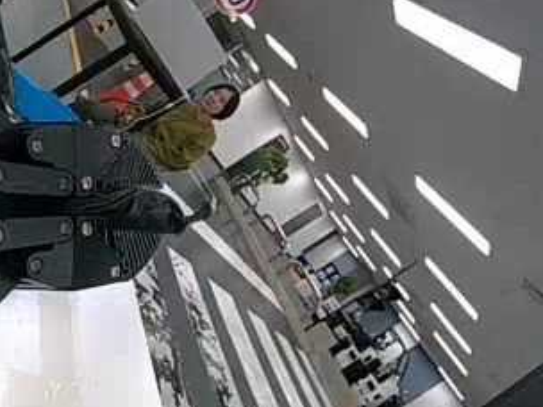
1. depth of the spot at pixel (522, 306)
Measure in cm. Format: JSON
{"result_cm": 431}
2. Estimate the camera's range to the spot at pixel (472, 91). Measure in cm. Format: JSON
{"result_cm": 296}
3. Quick one: depth of the spot at pixel (502, 172)? Measure in cm. Format: JSON
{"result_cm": 317}
4. Does the camera see the spot at pixel (474, 31) from a shorter distance than the spot at pixel (402, 329)? Format: JSON
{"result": true}
5. Depth estimate for the spot at pixel (347, 22), please. Measure in cm. Format: JSON
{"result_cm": 422}
6. Please report the distance between the lens and the spot at pixel (342, 109). Measure in cm. Format: JSON
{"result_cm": 589}
7. Quick check: how far is the spot at pixel (522, 306) from the spot at pixel (472, 91)? Measure in cm. Format: JSON
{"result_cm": 278}
